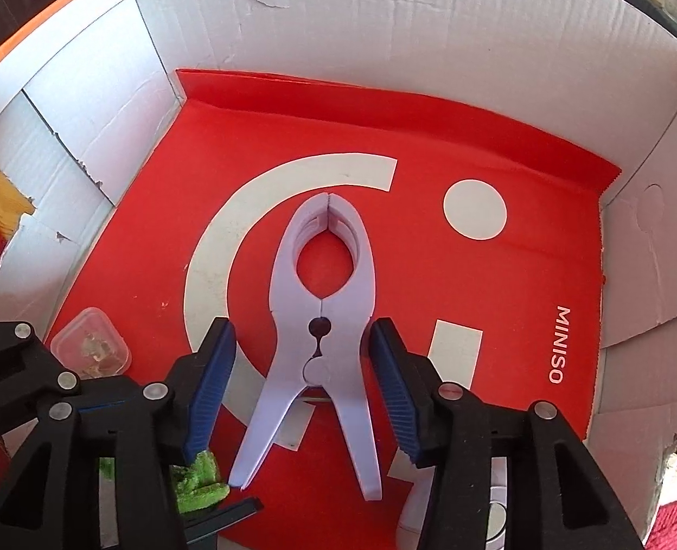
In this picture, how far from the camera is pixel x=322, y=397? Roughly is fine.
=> 12 cm.
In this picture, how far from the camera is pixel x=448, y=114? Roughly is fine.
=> 14 cm.
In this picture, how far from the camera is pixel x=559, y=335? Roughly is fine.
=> 12 cm.
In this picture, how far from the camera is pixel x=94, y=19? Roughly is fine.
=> 9 cm.
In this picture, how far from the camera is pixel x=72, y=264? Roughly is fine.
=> 14 cm.
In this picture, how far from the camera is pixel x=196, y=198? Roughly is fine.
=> 15 cm.
